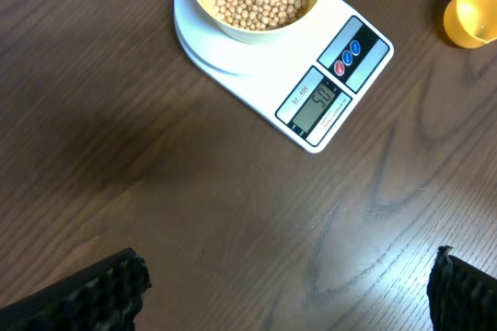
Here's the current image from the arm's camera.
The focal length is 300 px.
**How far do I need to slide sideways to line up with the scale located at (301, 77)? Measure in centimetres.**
right: 1.1 cm

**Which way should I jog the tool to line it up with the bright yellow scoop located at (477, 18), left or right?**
right

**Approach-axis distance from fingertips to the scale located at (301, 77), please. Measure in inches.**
9.6 in

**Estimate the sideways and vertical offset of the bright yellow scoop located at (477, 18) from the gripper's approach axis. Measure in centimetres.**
right: 21.2 cm and up: 7.4 cm

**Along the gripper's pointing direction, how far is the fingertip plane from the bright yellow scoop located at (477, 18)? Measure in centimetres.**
30.7 cm

